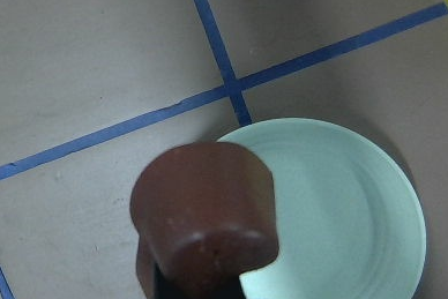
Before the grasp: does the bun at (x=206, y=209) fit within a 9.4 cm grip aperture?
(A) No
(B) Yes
B
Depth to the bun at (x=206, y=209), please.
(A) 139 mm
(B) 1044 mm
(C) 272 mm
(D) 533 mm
A
